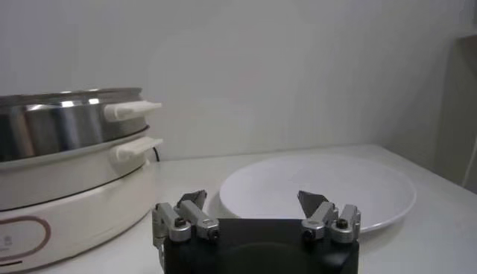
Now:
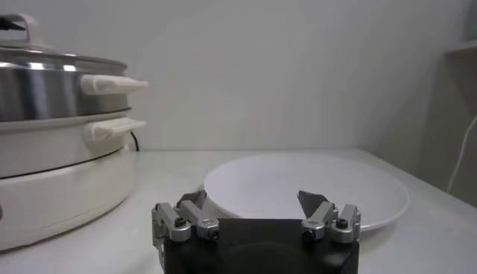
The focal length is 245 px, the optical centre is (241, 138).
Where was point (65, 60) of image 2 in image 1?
[90, 95]
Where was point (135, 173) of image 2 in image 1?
[157, 183]
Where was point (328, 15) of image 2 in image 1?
[330, 15]
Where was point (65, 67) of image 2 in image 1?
[90, 101]
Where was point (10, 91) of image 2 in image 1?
[48, 128]
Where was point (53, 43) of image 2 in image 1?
[74, 68]
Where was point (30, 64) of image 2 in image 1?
[62, 103]
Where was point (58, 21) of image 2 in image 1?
[77, 48]
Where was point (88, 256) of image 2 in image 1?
[122, 265]
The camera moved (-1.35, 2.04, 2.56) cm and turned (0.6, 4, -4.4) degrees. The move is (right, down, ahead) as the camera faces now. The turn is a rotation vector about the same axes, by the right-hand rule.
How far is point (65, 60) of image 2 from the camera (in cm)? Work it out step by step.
Same point in image 1: (90, 95)
Lens distortion: small
Corrected for the turn = (90, 95) rotated by (-0.6, -4, 4.4) degrees = (70, 83)
Shift in y = 83 - 60 = 23 px
Pixels from centre = 83 - 138 = -55 px
Depth = (focal length * move down - pixels from centre * move ahead) / shift = (245 * 2.04 - (-55) * 2.56) / 23 = (499.8 - (-140.8)) / 23 = 640.6 / 23 = 27.9 cm
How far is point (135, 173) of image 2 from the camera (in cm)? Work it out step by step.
Same point in image 1: (157, 183)
Lens distortion: small
Corrected for the turn = (157, 183) rotated by (-0.6, -4, 4.4) degrees = (134, 179)
Shift in y = 179 - 173 = 6 px, too small to triangulate
Estimated depth: about 54.1 cm
